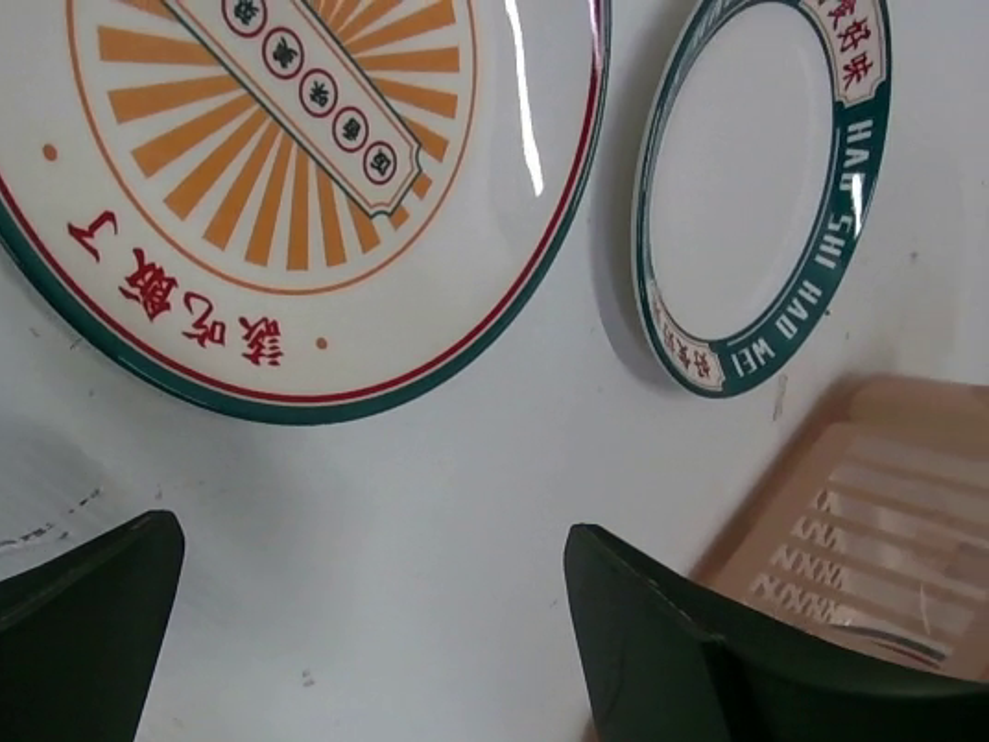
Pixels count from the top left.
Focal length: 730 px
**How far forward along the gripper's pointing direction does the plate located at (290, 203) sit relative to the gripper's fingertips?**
10.4 centimetres

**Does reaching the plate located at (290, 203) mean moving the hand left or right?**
Left

